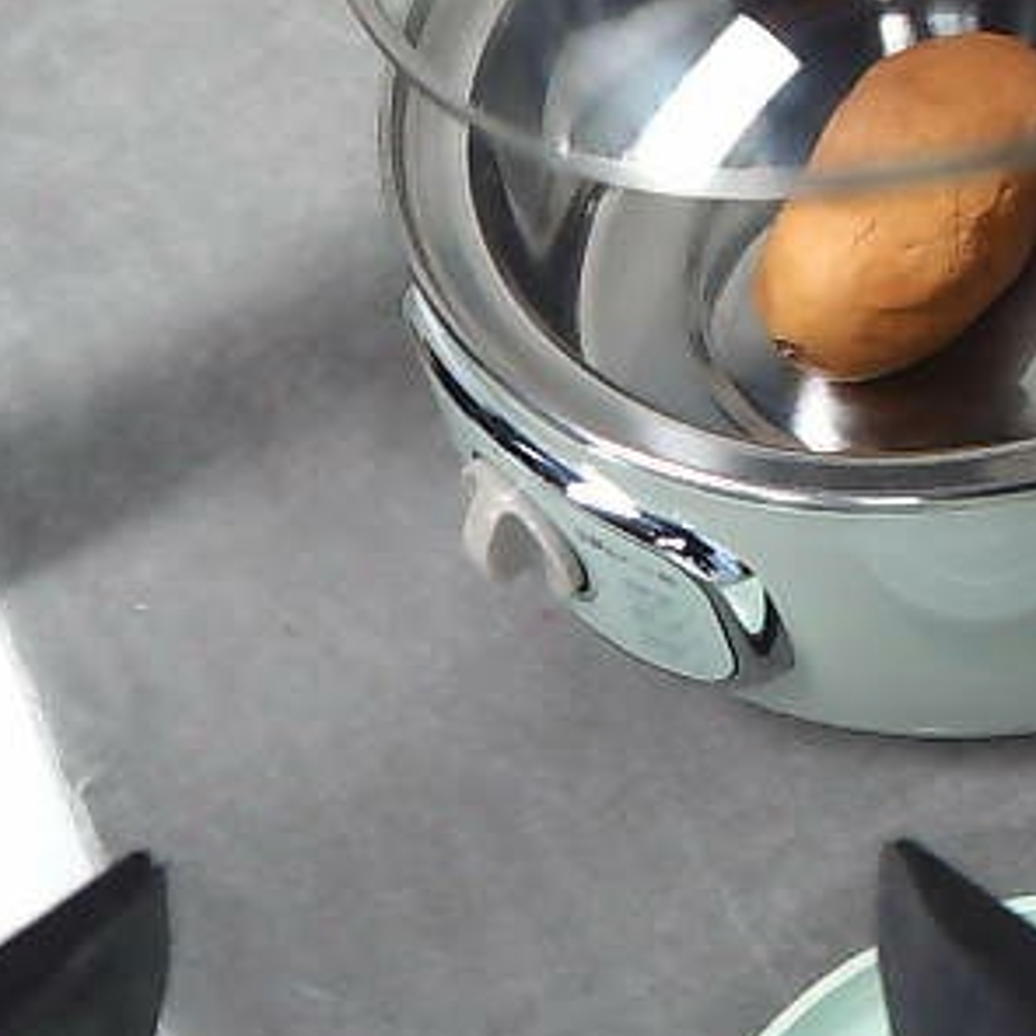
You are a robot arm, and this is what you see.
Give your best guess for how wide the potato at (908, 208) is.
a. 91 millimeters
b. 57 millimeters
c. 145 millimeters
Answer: b. 57 millimeters
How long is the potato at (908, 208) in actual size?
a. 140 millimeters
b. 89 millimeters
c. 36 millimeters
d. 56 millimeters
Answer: b. 89 millimeters
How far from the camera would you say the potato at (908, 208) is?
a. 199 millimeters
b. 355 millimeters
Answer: b. 355 millimeters
